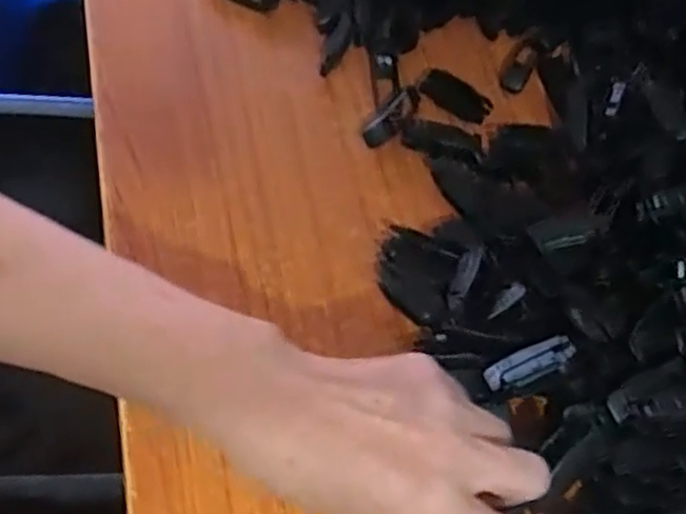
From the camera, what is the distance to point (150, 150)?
1.487ft

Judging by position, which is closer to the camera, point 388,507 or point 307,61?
point 388,507

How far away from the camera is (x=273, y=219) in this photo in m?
0.44

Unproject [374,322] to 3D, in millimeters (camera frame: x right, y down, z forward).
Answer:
(18, 37, 411)

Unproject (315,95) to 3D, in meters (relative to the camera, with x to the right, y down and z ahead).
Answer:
(-0.018, -0.108, 0.488)

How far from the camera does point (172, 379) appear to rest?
0.30 metres

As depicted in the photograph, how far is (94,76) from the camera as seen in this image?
0.47 m

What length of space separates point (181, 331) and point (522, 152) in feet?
0.89

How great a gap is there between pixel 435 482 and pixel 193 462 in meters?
0.14

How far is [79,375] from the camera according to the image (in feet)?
0.99

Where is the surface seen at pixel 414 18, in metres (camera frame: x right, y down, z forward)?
(0.051, -0.171, 0.524)

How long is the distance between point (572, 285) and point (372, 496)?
183mm

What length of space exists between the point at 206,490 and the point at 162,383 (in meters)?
0.09

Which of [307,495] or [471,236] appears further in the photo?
[471,236]

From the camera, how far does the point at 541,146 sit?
477 millimetres

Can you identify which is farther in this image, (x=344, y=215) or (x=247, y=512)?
(x=344, y=215)

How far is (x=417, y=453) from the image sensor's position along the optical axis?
0.941ft

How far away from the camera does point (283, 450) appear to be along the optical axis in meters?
0.29

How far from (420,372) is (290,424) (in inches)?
2.43

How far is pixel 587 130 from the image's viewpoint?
1.610 ft

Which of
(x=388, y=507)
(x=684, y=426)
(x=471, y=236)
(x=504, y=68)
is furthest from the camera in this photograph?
(x=504, y=68)

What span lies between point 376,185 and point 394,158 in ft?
0.09

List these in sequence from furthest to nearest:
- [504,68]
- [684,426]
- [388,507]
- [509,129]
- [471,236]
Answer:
[504,68] → [509,129] → [471,236] → [684,426] → [388,507]
